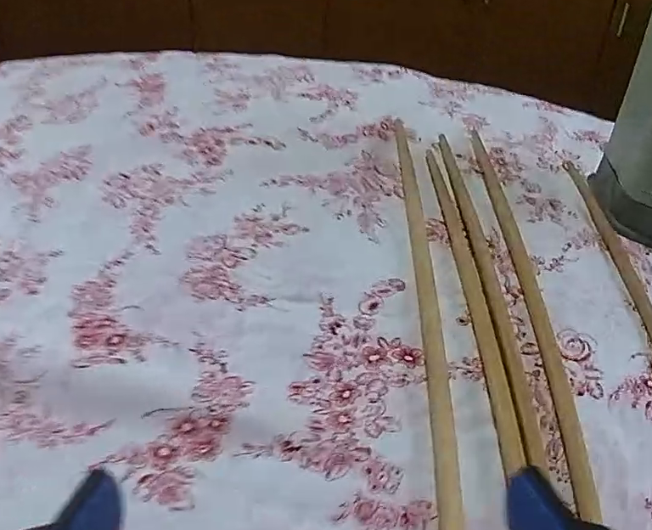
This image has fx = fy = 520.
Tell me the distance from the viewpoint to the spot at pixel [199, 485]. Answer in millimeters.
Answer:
148
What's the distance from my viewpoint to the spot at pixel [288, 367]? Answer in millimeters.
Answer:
184
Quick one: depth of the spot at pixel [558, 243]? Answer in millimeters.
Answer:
251
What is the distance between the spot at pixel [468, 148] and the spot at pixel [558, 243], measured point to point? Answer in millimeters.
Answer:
90
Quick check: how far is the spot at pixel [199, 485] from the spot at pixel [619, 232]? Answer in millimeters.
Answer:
252
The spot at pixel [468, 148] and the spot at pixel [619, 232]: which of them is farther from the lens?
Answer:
spot at pixel [468, 148]
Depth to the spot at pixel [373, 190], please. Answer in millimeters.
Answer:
266
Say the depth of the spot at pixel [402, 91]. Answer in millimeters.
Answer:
362
